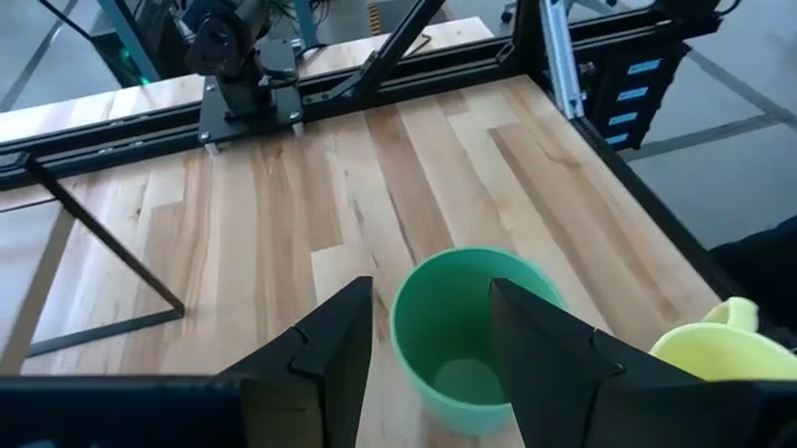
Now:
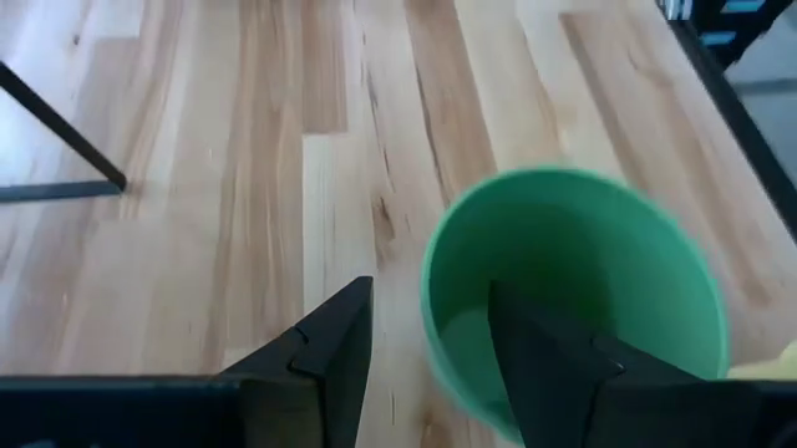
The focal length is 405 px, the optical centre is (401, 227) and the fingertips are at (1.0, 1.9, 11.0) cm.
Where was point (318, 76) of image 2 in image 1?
[316, 207]
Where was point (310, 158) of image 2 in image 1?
[318, 268]
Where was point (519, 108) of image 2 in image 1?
[468, 204]
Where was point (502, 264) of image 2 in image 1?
[459, 321]
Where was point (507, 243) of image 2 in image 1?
[456, 302]
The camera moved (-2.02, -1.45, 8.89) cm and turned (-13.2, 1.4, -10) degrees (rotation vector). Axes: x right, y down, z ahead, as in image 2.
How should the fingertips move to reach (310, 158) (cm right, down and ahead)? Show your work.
Match in image 1: (318, 268)
Lens distortion: small
Corrected for the turn = (318, 268) rotated by (13.2, -1.4, 10) degrees = (309, 159)
Disparity in x = 309 − 310 = -1 px, too small to triangulate
Depth by eye ≈ 27.8 cm
Right of the camera = (x − centre x) × depth ÷ focal length = (310 − 401) × 27.8 ÷ 405 = -6.2 cm
Down from the camera = (y − centre y) × depth ÷ focal length = (158 − 227) × 27.8 ÷ 405 = -4.7 cm
Offset = (right, down, depth) − fingertips = (-6.2, -4.7, 27.8) − (1.0, 1.9, 11.0) = (-7.2, -6.6, 16.8) cm
Between the fingers? no
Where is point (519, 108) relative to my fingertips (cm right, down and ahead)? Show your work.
Match in image 1: (468, 204)
Lens distortion: small
Corrected for the turn = (468, 204) rotated by (13.2, -1.4, 10) degrees = (472, 120)
Disparity in x = 472 − 519 = -47 px
Pixels from centre = 472 − 401 = 71 px
Depth = (focal length × move right − pixels from centre × move ahead) ÷ disparity = (405 × (-2.02) − 71 × 8.89) ÷ (-47) = (-818.1 − 631.19) ÷ (-47) = -1449.29 ÷ (-47) = 30.8 cm
Right of the camera = (x − centre x) × depth ÷ focal length = (519 − 401) × 30.8 ÷ 405 = 9.0 cm
Down from the camera = (y − centre y) × depth ÷ focal length = (108 − 227) × 30.8 ÷ 405 = -9.0 cm
Offset = (right, down, depth) − fingertips = (9.0, -9.0, 30.8) − (1.0, 1.9, 11.0) = (8.0, -10.9, 19.8) cm
Between the fingers? no
